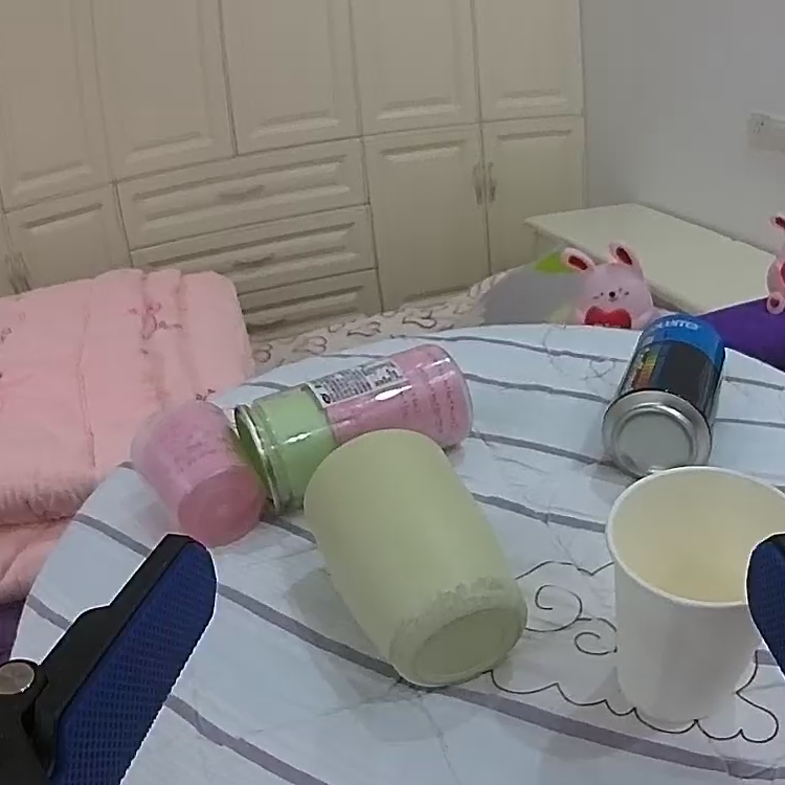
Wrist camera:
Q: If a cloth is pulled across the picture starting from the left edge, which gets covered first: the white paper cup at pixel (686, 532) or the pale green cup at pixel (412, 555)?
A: The pale green cup.
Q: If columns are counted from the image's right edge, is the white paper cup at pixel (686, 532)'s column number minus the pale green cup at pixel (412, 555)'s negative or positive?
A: Negative.
